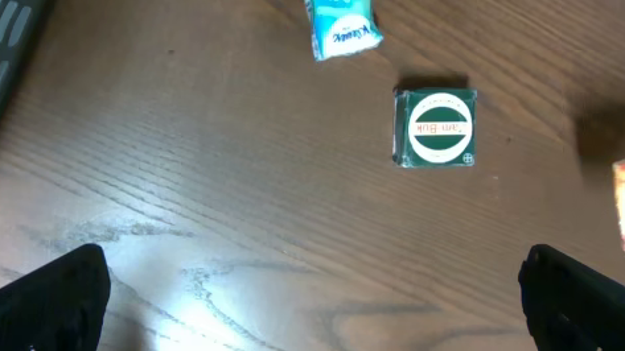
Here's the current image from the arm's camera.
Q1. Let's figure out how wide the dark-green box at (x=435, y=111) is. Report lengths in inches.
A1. Around 2.6 inches across.

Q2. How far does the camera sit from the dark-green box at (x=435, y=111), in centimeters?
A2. About 34.1 centimeters.

